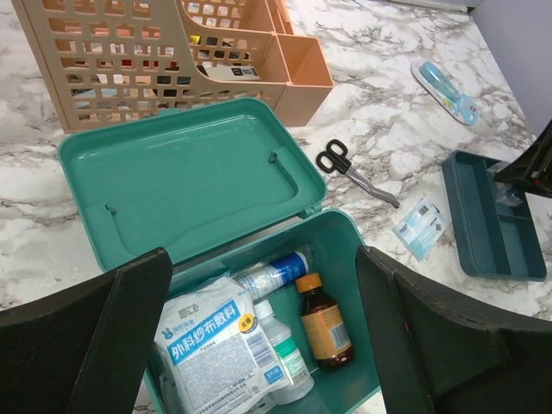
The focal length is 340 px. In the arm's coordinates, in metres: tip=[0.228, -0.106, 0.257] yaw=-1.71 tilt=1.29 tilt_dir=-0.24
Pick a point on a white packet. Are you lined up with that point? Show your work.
White packet: at (216, 349)
Spot straight below the gripper: (207, 304)
Gap right in the picture ≈ 0.010 m
Gap up in the picture ≈ -0.038 m
Picture right, in the arm's axes = (cos(yaw), sin(yaw)) = (cos(-1.71), sin(-1.71)) = (-0.139, -0.990)
Picture up, in the arm's axes = (-sin(yaw), cos(yaw)) = (0.990, -0.139)
Move = gap right * picture right + gap up * picture up = 0.010 * (-0.139, -0.990) + (-0.038) * (0.990, -0.139) = (-0.039, -0.005) m
Target = tip + move = (0.228, -0.106) + (-0.039, -0.005) = (0.189, -0.111) m
Distance to move = sqrt((-0.039)^2 + (-0.005)^2) = 0.039 m
Lined up (within 0.02 m)? 0.039 >= 0.02, so no
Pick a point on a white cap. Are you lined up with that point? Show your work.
White cap: at (263, 310)
Spot straight below the gripper: (207, 304)
Gap right in the picture ≈ 0.063 m
Gap up in the picture ≈ 0.001 m
Picture right, in the arm's axes = (cos(yaw), sin(yaw)) = (cos(-1.71), sin(-1.71)) = (-0.139, -0.990)
Picture up, in the arm's axes = (-sin(yaw), cos(yaw)) = (0.990, -0.139)
Move = gap right * picture right + gap up * picture up = 0.063 * (-0.139, -0.990) + 0.001 * (0.990, -0.139) = (-0.008, -0.063) m
Target = tip + move = (0.228, -0.106) + (-0.008, -0.063) = (0.220, -0.169) m
Distance to move = sqrt((-0.008)^2 + (-0.063)^2) = 0.064 m
Lined up (within 0.02 m)? 0.064 >= 0.02, so no
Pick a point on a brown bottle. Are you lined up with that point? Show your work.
Brown bottle: at (321, 316)
Spot straight below the gripper: (207, 304)
Gap right in the picture ≈ 0.126 m
Gap up in the picture ≈ -0.006 m
Picture right, in the arm's axes = (cos(yaw), sin(yaw)) = (cos(-1.71), sin(-1.71)) = (-0.139, -0.990)
Picture up, in the arm's axes = (-sin(yaw), cos(yaw)) = (0.990, -0.139)
Move = gap right * picture right + gap up * picture up = 0.126 * (-0.139, -0.990) + (-0.006) * (0.990, -0.139) = (-0.023, -0.124) m
Target = tip + move = (0.228, -0.106) + (-0.023, -0.124) = (0.205, -0.230) m
Distance to move = sqrt((-0.023)^2 + (-0.124)^2) = 0.126 m
Lined up (within 0.02 m)? 0.126 >= 0.02, so no
